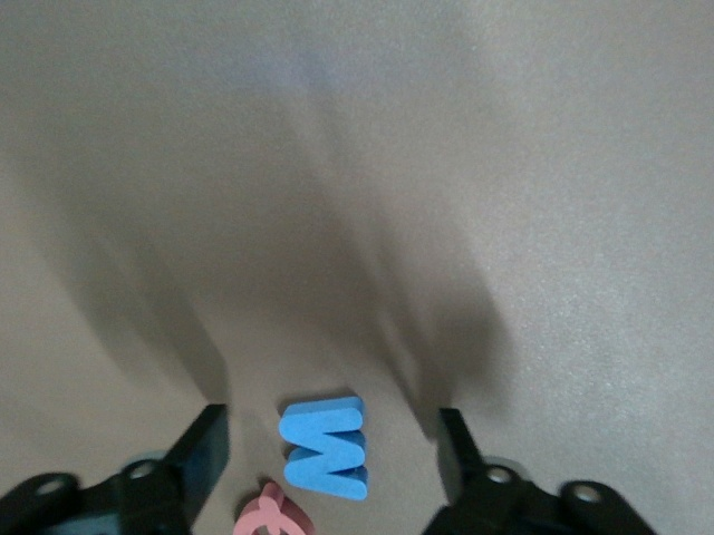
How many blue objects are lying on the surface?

There is one blue object.

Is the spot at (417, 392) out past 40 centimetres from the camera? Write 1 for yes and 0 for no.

0

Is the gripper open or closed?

Open

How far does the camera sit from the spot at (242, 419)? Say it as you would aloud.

seventeen centimetres

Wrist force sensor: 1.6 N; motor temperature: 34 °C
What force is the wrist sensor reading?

1.6 N

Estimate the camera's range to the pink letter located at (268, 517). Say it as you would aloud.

seventeen centimetres

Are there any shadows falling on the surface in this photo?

Yes, soft dark shadows stretch across the pale surface.

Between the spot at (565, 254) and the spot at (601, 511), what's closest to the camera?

the spot at (601, 511)

